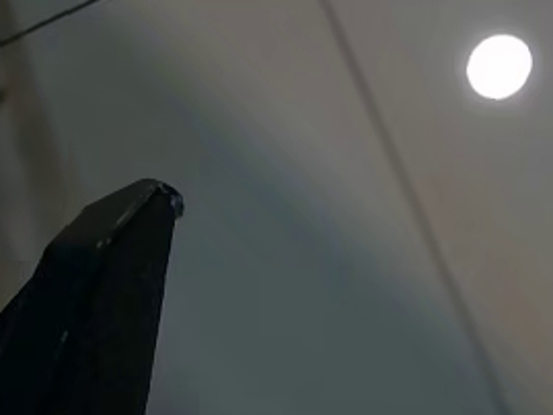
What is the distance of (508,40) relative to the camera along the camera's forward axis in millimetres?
636

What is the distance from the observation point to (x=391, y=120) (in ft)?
2.25

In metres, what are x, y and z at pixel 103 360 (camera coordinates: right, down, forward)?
(-0.017, 0.015, 0.086)

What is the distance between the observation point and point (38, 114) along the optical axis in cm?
75.9

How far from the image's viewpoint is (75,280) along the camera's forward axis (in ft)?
0.28

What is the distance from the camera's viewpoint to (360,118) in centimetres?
69.2

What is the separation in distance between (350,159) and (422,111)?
76 millimetres

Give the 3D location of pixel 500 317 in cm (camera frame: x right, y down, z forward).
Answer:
(20.3, 9.9, 76.5)

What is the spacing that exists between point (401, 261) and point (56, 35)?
14.15 inches

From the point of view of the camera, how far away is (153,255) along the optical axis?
10.5cm

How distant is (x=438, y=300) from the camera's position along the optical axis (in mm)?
769

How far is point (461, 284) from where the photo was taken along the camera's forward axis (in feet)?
2.48

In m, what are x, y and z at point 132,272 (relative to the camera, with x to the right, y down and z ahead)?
(-0.016, 0.007, 0.095)

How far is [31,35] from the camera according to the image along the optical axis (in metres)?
0.73
